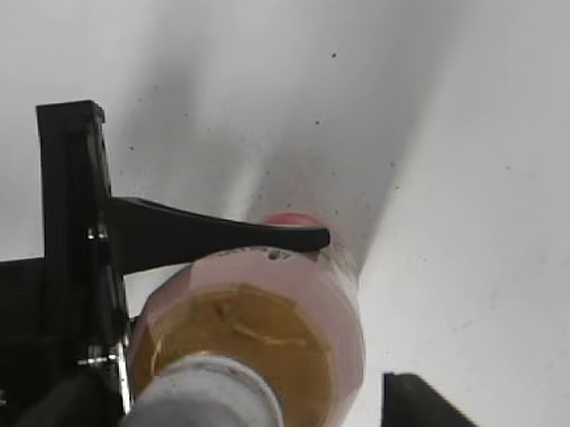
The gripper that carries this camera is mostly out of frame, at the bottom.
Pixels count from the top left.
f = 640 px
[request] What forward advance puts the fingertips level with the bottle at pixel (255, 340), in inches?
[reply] 0.9
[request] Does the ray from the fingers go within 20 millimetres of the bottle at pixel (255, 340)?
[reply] Yes
